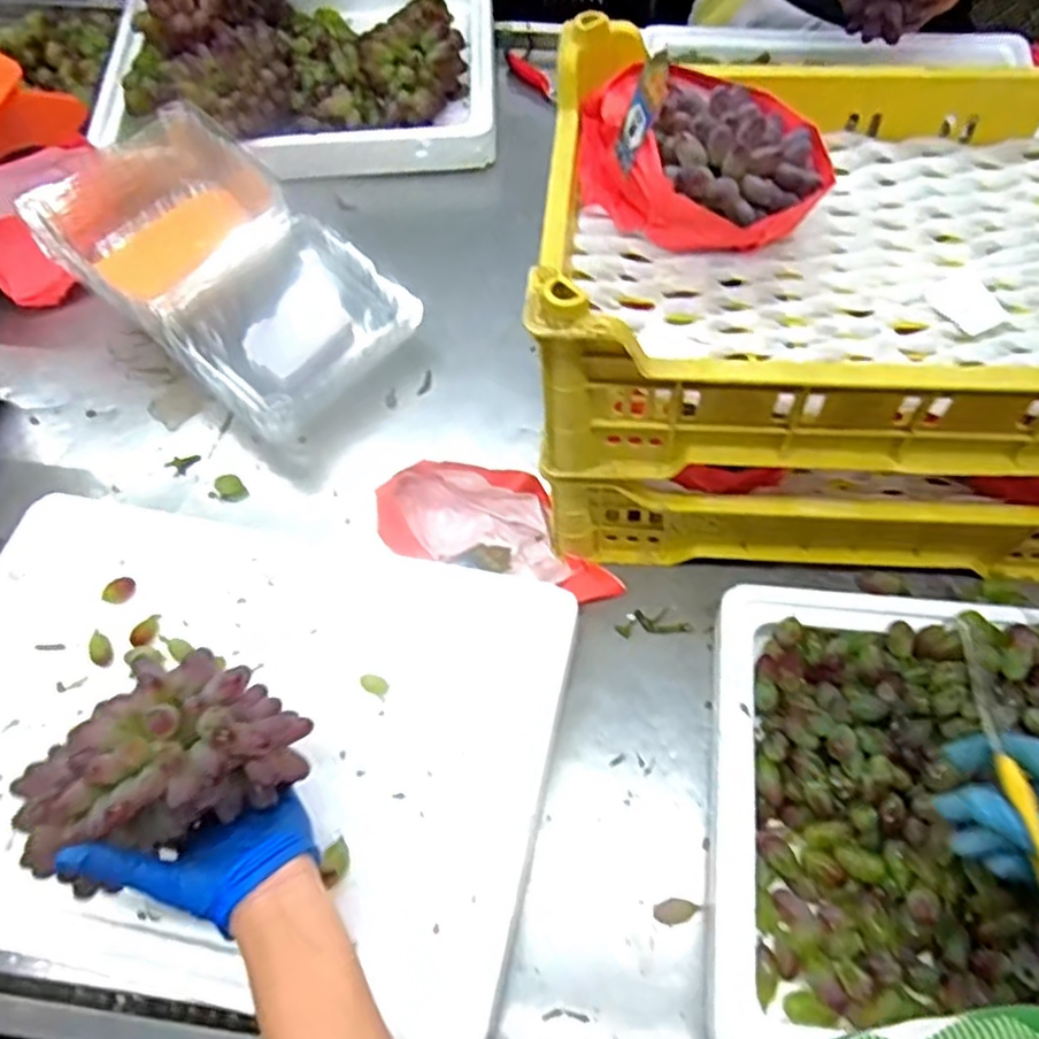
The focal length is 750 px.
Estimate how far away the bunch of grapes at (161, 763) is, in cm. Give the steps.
Edges: (20, 863), (311, 720)
True size ≈ 18.2 cm
Size in the image = √((311 - 20)² + (863 - 720)²) = 324 px
Distance = focal length · true size / size in the image = 750 · 18.2 / 324 = 42.1 cm
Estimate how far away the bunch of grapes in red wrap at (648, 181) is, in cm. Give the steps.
Edges: (576, 163), (832, 165)
True size ≈ 17.9 cm
Size in the image = √((832 - 576)² + (165 - 163)²) = 256 px
Distance = focal length · true size / size in the image = 750 · 17.9 / 256 = 52.4 cm
